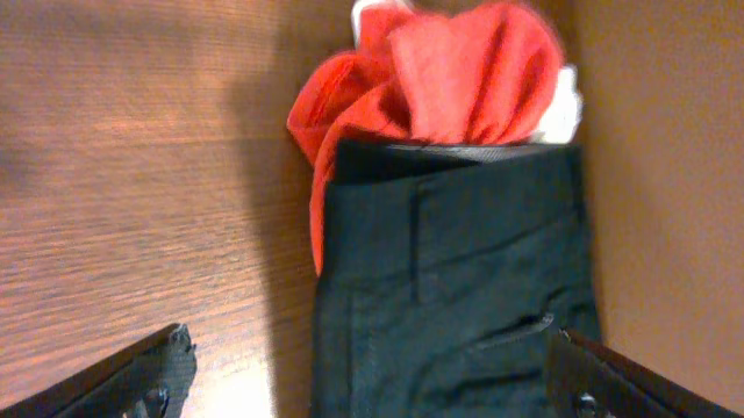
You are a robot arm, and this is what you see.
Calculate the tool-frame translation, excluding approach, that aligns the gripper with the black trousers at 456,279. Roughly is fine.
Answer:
Go 5 cm to the right and 5 cm down.
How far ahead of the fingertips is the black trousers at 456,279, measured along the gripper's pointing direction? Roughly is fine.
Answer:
9 cm from the fingertips.
